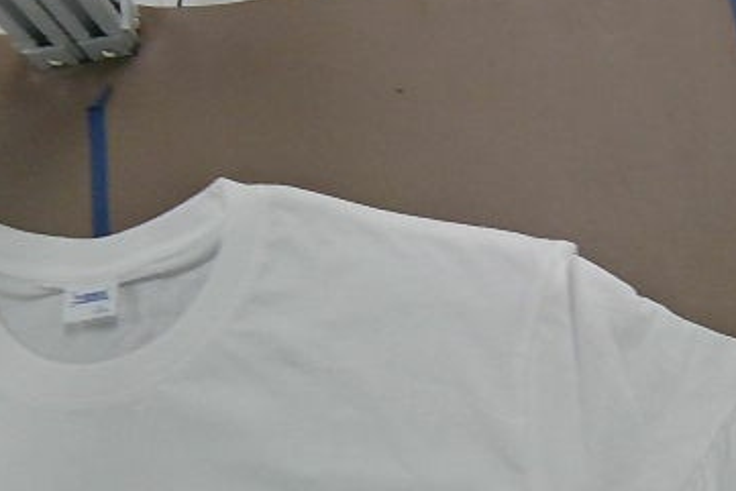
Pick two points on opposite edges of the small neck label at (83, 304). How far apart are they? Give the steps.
Physical size ~ 3.0 cm
Edge pixels: (64, 307), (116, 300)
Size in pixels = sqrt((116 - 64)**2 + (307 - 300)**2) = 52 px
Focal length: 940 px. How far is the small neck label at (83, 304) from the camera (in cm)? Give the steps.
Depth = focal length * physical size / size in pixels = 940 * 3.0 / 52 = 54.2 cm
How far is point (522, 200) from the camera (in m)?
0.550
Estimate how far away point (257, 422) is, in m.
0.516
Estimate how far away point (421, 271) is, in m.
0.538
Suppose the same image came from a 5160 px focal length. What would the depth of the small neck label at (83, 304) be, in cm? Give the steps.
Depth = focal length * physical size / size in pixels = 5160 * 3.0 / 52 = 297.7 cm
